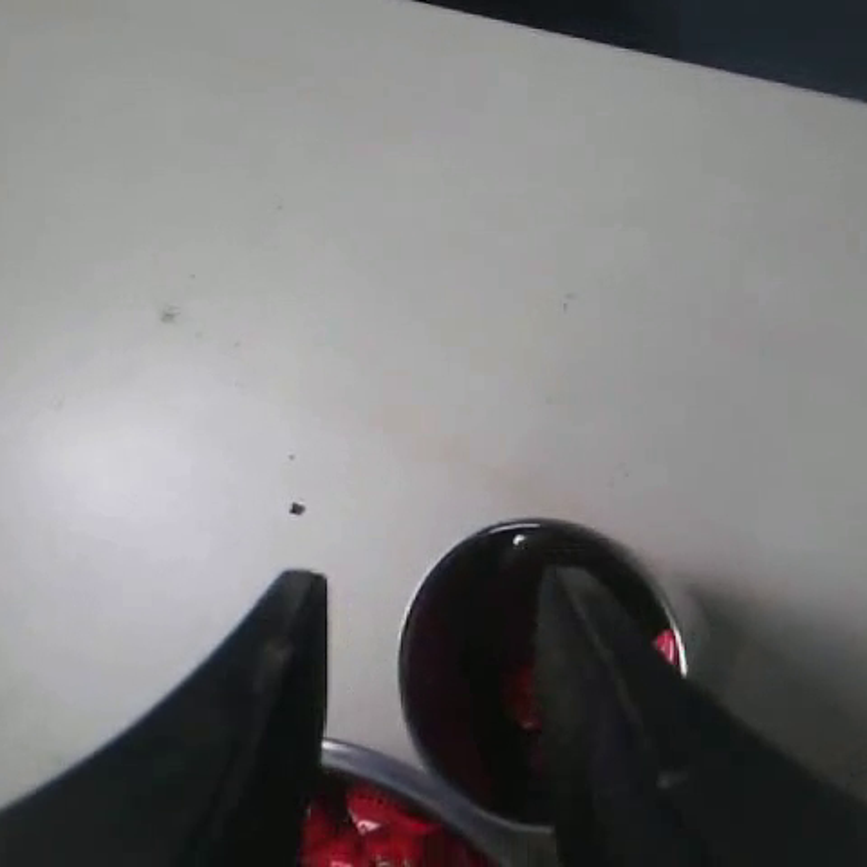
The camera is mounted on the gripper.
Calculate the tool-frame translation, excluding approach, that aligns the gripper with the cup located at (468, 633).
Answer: It's 0.9 centimetres to the right and 6.5 centimetres down in the gripper's frame.
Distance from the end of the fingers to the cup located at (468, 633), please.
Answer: 11.2 centimetres from the fingertips.
